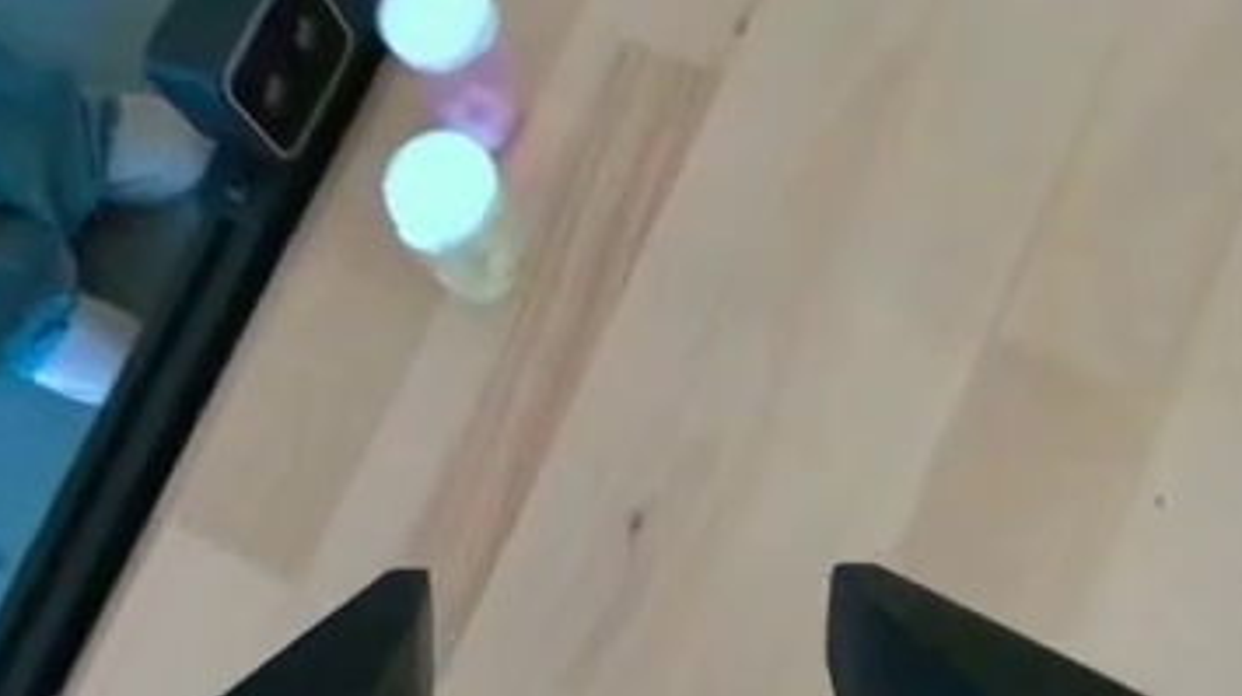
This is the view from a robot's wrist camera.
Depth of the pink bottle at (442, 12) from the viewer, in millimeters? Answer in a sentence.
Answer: From the viewpoint of this photo, the pink bottle at (442, 12) is 270 mm away.
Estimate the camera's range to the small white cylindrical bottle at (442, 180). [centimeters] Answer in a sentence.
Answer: The small white cylindrical bottle at (442, 180) lies at roughly 26 cm from the camera.
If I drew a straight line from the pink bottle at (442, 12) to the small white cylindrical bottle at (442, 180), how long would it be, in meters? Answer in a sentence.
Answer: A string stretched from the pink bottle at (442, 12) to the small white cylindrical bottle at (442, 180) would measure 0.04 m.
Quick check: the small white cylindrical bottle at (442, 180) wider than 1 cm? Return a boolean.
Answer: True
